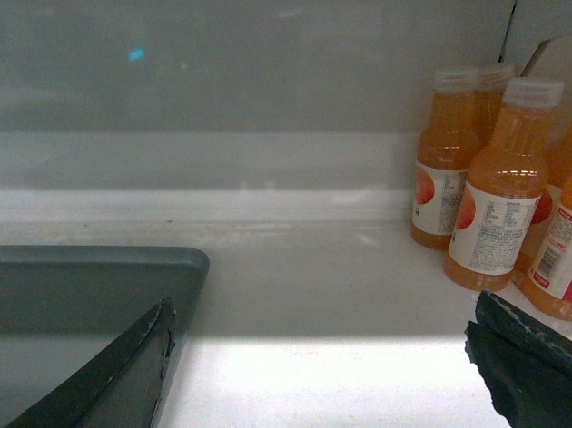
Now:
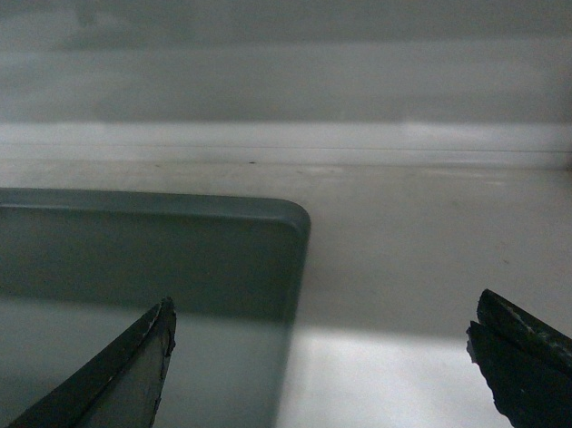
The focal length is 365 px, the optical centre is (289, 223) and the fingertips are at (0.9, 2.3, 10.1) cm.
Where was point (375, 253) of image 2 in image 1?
[258, 284]
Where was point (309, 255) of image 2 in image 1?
[206, 288]
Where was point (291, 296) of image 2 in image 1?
[189, 317]
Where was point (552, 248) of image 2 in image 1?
[383, 275]
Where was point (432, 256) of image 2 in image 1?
[300, 284]
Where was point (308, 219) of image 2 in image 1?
[208, 262]
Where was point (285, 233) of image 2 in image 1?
[190, 272]
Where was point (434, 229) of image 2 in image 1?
[304, 266]
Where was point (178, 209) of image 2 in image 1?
[102, 258]
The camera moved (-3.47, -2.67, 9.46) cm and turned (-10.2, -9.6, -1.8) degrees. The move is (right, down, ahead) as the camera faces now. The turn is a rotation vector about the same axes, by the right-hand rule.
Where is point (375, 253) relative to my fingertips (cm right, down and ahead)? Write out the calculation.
Same point in image 1: (258, 284)
Lens distortion: small
With the camera's turn undone = (258, 284) rotated by (10.2, 9.6, 1.8) degrees = (319, 218)
Parallax in x = 319 - 375 = -56 px
Pixels from centre = 319 - 289 = 30 px
Depth = (focal length * move right - pixels from centre * move ahead) / parallax = (365 * (-3.47) - 30 * 9.46) / (-56) = (-1266.55 - 283.8) / (-56) = -1550.35 / (-56) = 27.7 cm
Right of the camera = (x - centre x) * depth / focal length = (375 - 289) * 27.7 / 365 = 6.5 cm
Down from the camera = (y - centre y) * depth / focal length = (253 - 223) * 27.7 / 365 = 2.3 cm
From the fingertips = (right, down, depth) - fingertips = (6.5, 2.3, 27.7) - (0.9, 2.3, 10.1) = (5.6, 0.0, 17.6) cm
Between the fingers? no
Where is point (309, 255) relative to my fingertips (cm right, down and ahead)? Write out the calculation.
Same point in image 1: (206, 288)
Lens distortion: small
With the camera's turn undone = (206, 288) rotated by (10.2, 9.6, 1.8) degrees = (269, 220)
Parallax in x = 269 - 309 = -40 px
Pixels from centre = 269 - 289 = -20 px
Depth = (focal length * move right - pixels from centre * move ahead) / parallax = (365 * (-3.47) - (-20) * 9.46) / (-40) = (-1266.55 - (-189.2)) / (-40) = -1077.35 / (-40) = 26.9 cm
Right of the camera = (x - centre x) * depth / focal length = (309 - 289) * 26.9 / 365 = 1.5 cm
Down from the camera = (y - centre y) * depth / focal length = (255 - 223) * 26.9 / 365 = 2.4 cm
From the fingertips = (right, down, depth) - fingertips = (1.5, 2.4, 26.9) - (0.9, 2.3, 10.1) = (0.6, 0.1, 16.8) cm
Between the fingers? no
